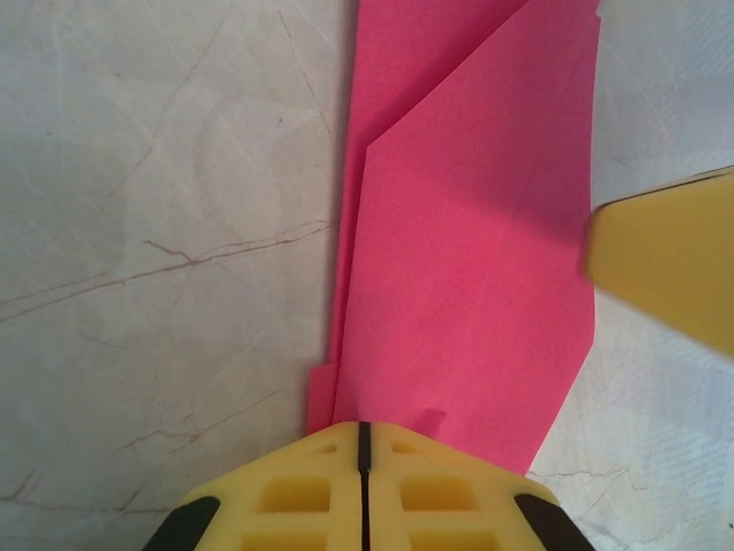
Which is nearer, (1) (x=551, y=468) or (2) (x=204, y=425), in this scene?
(2) (x=204, y=425)

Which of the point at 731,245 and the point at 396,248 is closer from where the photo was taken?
the point at 731,245

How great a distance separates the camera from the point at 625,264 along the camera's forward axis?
2.98 inches

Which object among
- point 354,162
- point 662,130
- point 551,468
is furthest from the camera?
point 662,130

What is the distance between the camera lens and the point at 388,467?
0.230 ft

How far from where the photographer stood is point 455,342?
108mm

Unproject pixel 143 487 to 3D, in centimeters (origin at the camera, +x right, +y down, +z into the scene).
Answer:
(-3.4, 3.3, 7.1)

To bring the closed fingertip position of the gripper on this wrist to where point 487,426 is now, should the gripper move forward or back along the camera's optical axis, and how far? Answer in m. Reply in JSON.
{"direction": "forward", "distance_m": 0.028}

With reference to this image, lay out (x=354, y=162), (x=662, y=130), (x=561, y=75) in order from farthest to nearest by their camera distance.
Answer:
(x=662, y=130) > (x=561, y=75) > (x=354, y=162)

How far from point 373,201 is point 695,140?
7.10 inches

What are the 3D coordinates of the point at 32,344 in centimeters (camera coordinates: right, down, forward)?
(-4.4, 0.9, 6.0)

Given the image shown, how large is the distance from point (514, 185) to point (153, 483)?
10.3 centimetres

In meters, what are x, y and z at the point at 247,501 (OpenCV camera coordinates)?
(-0.016, 0.031, 0.062)

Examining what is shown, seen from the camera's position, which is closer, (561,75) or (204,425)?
(204,425)

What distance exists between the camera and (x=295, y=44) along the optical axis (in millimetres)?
78

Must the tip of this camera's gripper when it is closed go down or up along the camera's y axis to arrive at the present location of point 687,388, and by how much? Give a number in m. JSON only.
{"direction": "down", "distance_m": 0.020}

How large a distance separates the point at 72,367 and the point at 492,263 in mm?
93

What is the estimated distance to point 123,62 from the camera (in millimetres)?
63

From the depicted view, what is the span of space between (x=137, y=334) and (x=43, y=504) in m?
0.03

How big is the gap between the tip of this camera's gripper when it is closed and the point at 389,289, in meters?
0.03

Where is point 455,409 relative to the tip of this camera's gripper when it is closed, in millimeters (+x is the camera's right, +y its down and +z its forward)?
(23, -2, 19)

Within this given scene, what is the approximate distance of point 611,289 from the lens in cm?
7.8

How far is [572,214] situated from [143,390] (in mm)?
125

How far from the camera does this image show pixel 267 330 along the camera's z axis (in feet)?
0.27

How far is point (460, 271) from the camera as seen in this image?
10.7 cm

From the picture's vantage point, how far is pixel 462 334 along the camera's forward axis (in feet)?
0.36

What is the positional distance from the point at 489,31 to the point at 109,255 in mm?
95
